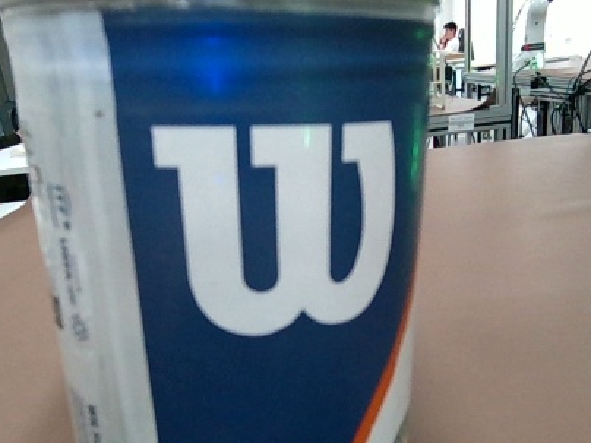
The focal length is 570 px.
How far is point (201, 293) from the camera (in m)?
0.089
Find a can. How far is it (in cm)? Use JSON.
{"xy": [223, 122], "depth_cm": 8.0}
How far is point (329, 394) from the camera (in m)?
0.101
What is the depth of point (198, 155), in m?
0.082
